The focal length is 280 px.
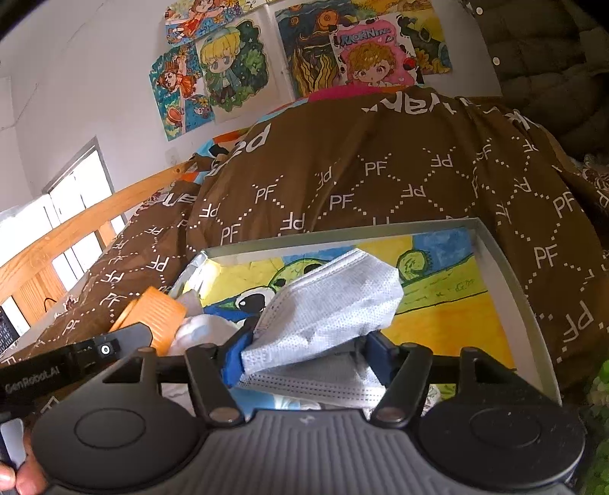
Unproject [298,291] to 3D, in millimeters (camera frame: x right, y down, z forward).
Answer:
(-5, 13, 137)

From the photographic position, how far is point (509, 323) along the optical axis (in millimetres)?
191

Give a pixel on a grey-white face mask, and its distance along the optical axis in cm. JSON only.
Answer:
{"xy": [331, 300], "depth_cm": 12.8}

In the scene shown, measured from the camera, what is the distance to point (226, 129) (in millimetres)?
943

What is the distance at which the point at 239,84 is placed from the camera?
846 mm

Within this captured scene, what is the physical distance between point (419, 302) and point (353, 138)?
0.935ft

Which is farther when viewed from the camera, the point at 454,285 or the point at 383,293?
the point at 454,285

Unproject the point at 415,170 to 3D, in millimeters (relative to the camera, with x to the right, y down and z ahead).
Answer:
(151, -133, 364)

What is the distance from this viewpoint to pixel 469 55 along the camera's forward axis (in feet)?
2.029

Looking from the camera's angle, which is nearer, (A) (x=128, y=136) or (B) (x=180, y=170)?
(B) (x=180, y=170)

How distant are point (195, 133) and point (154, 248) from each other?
77.2 centimetres

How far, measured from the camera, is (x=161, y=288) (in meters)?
0.359

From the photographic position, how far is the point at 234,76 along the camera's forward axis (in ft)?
2.728

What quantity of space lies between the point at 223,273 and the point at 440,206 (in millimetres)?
300

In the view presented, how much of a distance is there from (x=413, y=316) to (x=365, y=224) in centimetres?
14.5

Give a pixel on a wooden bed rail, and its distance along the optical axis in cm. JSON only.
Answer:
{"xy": [76, 224], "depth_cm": 46.2}

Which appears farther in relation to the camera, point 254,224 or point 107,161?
point 107,161

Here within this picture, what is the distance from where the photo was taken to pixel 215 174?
53.5 centimetres

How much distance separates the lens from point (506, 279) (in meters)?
0.210

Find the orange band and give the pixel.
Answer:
(152,316)
